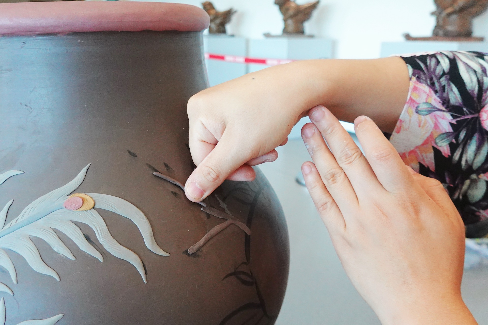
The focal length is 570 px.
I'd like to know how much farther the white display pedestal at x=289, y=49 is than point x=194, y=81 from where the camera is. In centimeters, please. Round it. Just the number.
164
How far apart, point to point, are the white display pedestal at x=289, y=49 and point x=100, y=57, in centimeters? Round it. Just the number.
179
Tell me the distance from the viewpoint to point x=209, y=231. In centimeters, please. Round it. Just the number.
61
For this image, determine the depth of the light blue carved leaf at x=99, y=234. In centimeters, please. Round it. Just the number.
57
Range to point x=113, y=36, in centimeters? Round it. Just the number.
59
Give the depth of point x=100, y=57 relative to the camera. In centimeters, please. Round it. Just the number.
59
